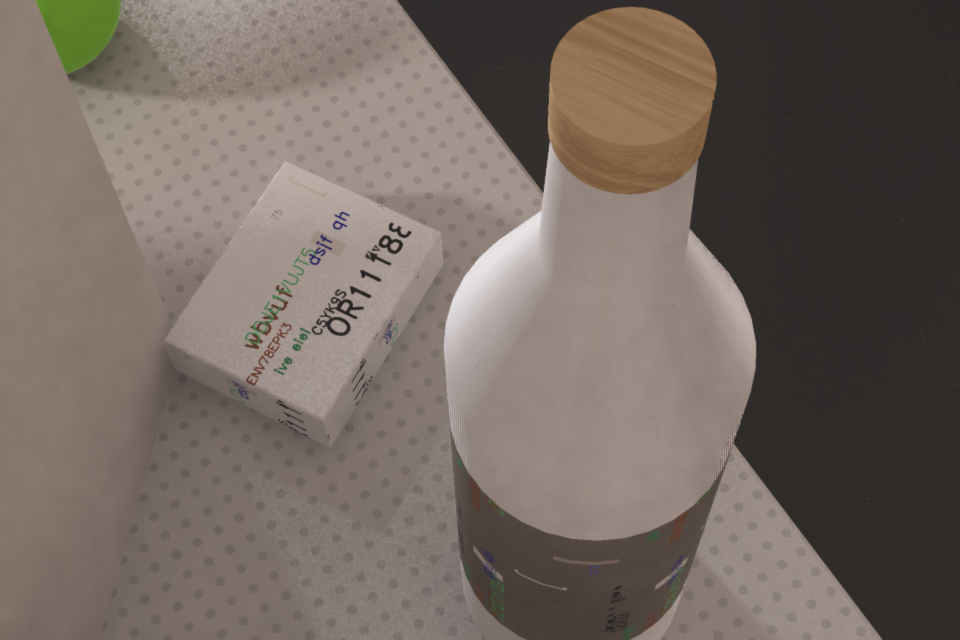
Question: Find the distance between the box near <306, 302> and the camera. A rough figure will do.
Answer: 583 mm

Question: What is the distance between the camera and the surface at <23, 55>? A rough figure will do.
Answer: 414 mm

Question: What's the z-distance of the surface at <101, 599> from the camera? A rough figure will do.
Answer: 553 mm

